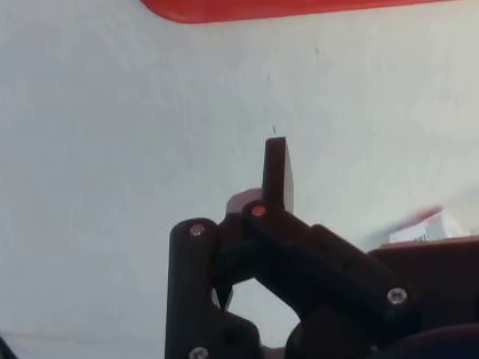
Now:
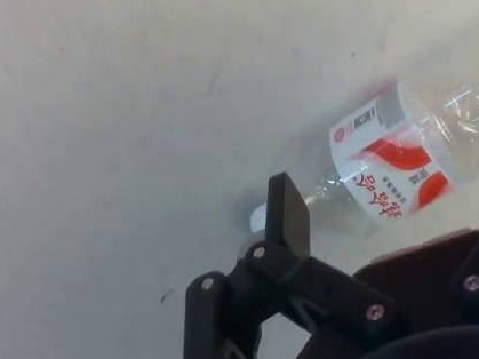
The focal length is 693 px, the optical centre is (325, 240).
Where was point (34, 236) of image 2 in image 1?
[155, 297]
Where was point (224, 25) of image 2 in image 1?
[320, 180]
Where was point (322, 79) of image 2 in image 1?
[385, 208]
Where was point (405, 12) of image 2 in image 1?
[450, 172]
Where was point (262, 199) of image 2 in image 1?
hidden
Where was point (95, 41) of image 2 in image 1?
[225, 189]
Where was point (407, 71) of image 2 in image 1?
[446, 203]
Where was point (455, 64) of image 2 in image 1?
out of view
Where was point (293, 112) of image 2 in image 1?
[360, 226]
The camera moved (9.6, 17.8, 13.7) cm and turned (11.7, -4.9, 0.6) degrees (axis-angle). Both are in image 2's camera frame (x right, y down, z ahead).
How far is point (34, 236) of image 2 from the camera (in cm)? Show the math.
Same point in image 1: (155, 297)
Lens distortion: small
Corrected for the turn = (155, 297) rotated by (-11.7, 4.9, -0.6) degrees = (213, 443)
Disparity in y = 443 − 236 = 207 px
Pixels from centre = 443 − 240 = 203 px
Depth = (focal length × move down − pixels from centre × move ahead) / disparity = (693 × 17.8 − 203 × 13.7) / 207 = (12335.4 − 2781.1) / 207 = 9554.3 / 207 = 46.2 cm
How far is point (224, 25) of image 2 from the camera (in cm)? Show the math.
Same point in image 1: (320, 180)
Lens distortion: small
Corrected for the turn = (320, 180) rotated by (-11.7, 4.9, -0.6) degrees = (380, 322)
Disparity in y = 322 − 25 = 297 px
Pixels from centre = 322 − 240 = 82 px
Depth = (focal length × move down − pixels from centre × move ahead) / disparity = (693 × 17.8 − 82 × 13.7) / 297 = (12335.4 − 1123.4) / 297 = 11212 / 297 = 37.8 cm
